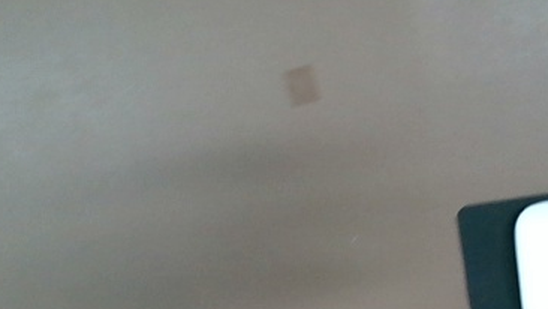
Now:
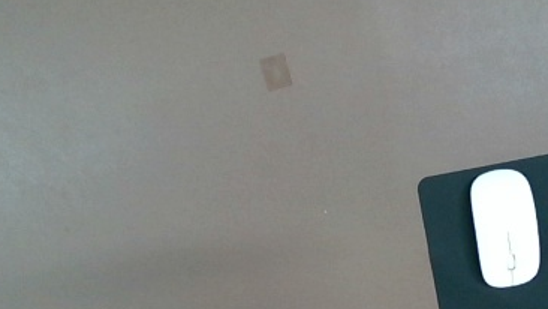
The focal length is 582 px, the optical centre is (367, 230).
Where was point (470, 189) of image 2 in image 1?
[516, 221]
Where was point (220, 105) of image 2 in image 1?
[241, 122]
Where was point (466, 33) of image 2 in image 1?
[520, 44]
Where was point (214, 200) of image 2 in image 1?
[236, 222]
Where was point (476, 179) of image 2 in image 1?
[524, 209]
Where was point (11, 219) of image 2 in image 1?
[28, 235]
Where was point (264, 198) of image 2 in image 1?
[288, 223]
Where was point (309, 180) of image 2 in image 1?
[337, 205]
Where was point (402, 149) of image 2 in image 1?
[440, 174]
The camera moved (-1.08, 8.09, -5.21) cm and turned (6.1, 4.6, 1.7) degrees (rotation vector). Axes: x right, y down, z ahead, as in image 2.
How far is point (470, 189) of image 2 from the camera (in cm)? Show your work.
In image 1: (516, 221)
Lens distortion: small
Corrected for the turn = (516, 221) rotated by (-6.1, -4.6, -1.7) degrees = (468, 279)
Shift in y = 279 - 189 = 90 px
Pixels from centre = 279 - 230 = 49 px
Depth = (focal length · move down - pixels from centre · move ahead) / shift = (582 · 8.09 - 49 · (-5.21)) / 90 = (4708.38 - (-255.29)) / 90 = 4963.67 / 90 = 55.2 cm
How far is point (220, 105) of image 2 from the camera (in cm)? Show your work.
In image 1: (241, 122)
Lens distortion: small
Corrected for the turn = (241, 122) rotated by (-6.1, -4.6, -1.7) degrees = (191, 188)
Shift in y = 188 - 105 = 83 px
Pixels from centre = 188 - 230 = -42 px
Depth = (focal length · move down - pixels from centre · move ahead) / shift = (582 · 8.09 - (-42) · (-5.21)) / 83 = (4708.38 - 218.82) / 83 = 4489.56 / 83 = 54.1 cm
